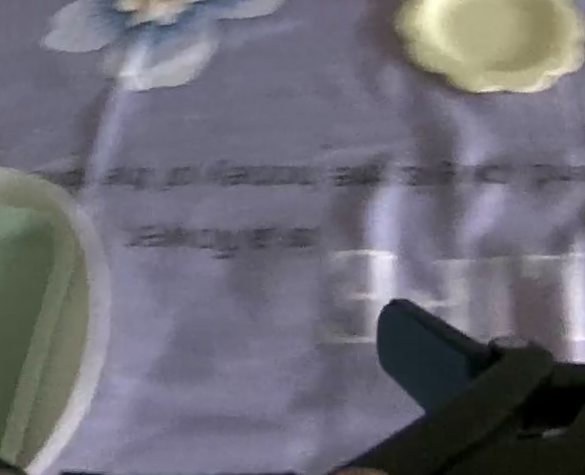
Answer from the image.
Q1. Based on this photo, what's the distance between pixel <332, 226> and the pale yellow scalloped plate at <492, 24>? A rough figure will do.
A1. 6 inches

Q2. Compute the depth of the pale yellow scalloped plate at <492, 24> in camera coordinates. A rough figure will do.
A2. 12 inches

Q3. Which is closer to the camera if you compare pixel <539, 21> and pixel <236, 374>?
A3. pixel <236, 374>

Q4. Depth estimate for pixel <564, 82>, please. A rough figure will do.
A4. 11 inches

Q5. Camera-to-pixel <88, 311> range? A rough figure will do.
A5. 9 inches

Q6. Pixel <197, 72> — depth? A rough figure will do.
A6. 13 inches

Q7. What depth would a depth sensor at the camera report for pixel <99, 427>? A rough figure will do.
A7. 9 inches

